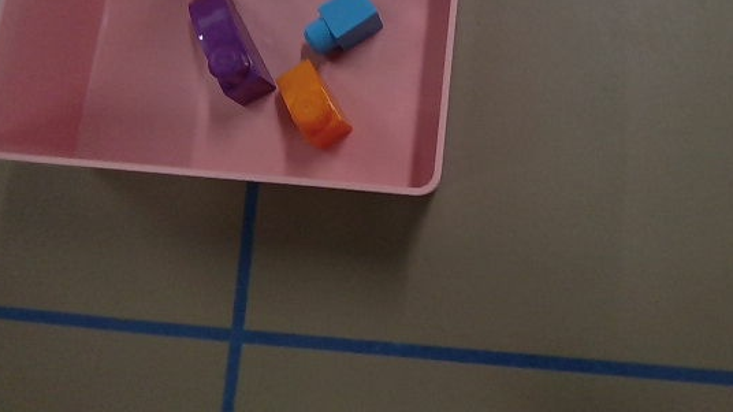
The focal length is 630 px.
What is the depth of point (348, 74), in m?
0.509
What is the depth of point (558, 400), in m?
0.444
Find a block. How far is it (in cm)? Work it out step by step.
Position in the image: (315, 112)
Endpoints: (290, 72), (334, 142)
Size in the image = √((334 − 290)² + (142 − 72)²) = 83 px
Physical size ≈ 6.4 cm
Distance from the camera = focal length × physical size ÷ size in the image = 630 × 6.4 ÷ 83 = 48.6 cm
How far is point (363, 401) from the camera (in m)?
0.458
